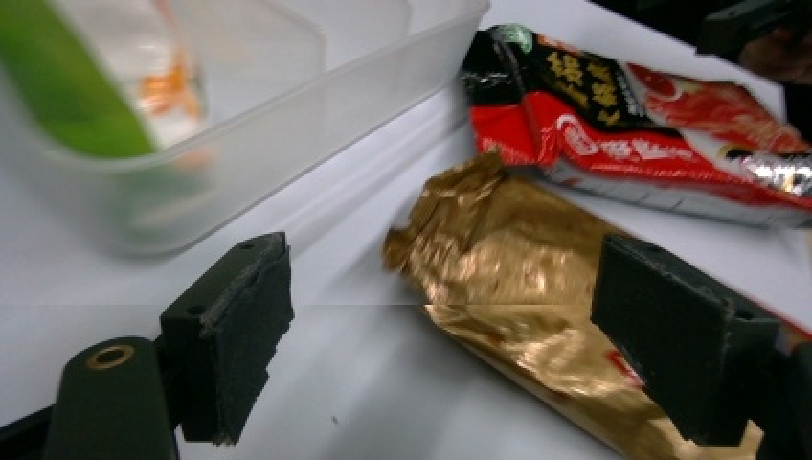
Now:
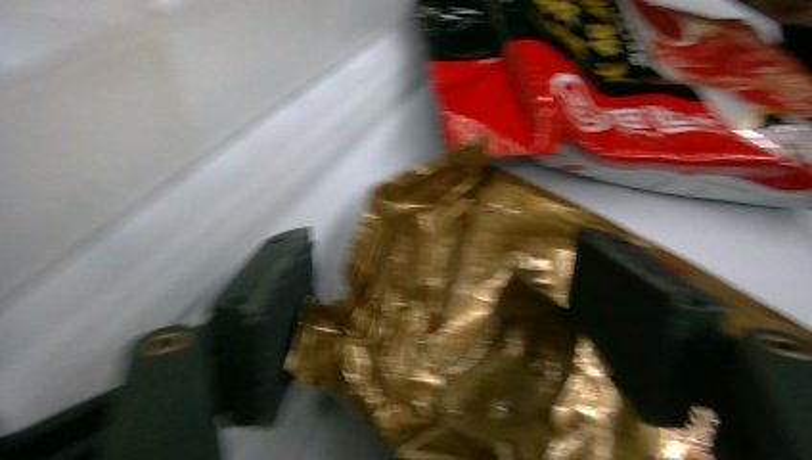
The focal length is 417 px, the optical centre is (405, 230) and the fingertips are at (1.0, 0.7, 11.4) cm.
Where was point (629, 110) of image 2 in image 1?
[618, 143]
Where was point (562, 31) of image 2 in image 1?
[571, 88]
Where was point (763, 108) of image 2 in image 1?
[733, 145]
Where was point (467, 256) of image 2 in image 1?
[487, 220]
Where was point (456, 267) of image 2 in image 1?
[479, 225]
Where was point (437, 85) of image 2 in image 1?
[474, 120]
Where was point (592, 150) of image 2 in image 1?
[583, 165]
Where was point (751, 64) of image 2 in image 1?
[727, 113]
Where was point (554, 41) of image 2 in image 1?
[562, 94]
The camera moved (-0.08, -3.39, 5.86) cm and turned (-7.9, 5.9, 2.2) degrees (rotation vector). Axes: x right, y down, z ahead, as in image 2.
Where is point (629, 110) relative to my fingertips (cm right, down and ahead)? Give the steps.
Same point in image 1: (618, 143)
Lens distortion: small
Corrected for the turn = (618, 143) rotated by (7.9, -5.9, -2.2) degrees = (569, 79)
Parallax in x = 569 − 629 = -60 px
Pixels from centre = 569 − 405 = 164 px
Depth = (focal length × move right − pixels from centre × move ahead) ÷ parallax = (417 × (-0.08) − 164 × 5.86) ÷ (-60) = (-33.36 − 961.04) ÷ (-60) = -994.4 ÷ (-60) = 16.6 cm
Right of the camera = (x − centre x) × depth ÷ focal length = (629 − 405) × 16.6 ÷ 417 = 8.9 cm
Down from the camera = (y − centre y) × depth ÷ focal length = (110 − 230) × 16.6 ÷ 417 = -4.8 cm
Offset = (right, down, depth) − fingertips = (8.9, -4.8, 16.6) − (1.0, 0.7, 11.4) = (7.9, -5.5, 5.2) cm
If I closed now, would that point be between the fingertips? no
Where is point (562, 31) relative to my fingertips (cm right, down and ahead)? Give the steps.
Same point in image 1: (571, 88)
Lens distortion: small
Corrected for the turn = (571, 88) rotated by (7.9, -5.9, -2.2) degrees = (524, 21)
Parallax in x = 524 − 562 = -38 px
Pixels from centre = 524 − 405 = 119 px
Depth = (focal length × move right − pixels from centre × move ahead) ÷ parallax = (417 × (-0.08) − 119 × 5.86) ÷ (-38) = (-33.36 − 697.34) ÷ (-38) = -730.7 ÷ (-38) = 19.2 cm
Right of the camera = (x − centre x) × depth ÷ focal length = (562 − 405) × 19.2 ÷ 417 = 7.2 cm
Down from the camera = (y − centre y) × depth ÷ focal length = (31 − 230) × 19.2 ÷ 417 = -9.2 cm
Offset = (right, down, depth) − fingertips = (7.2, -9.2, 19.2) − (1.0, 0.7, 11.4) = (6.2, -9.9, 7.8) cm
If I closed now, would that point be between the fingertips? no
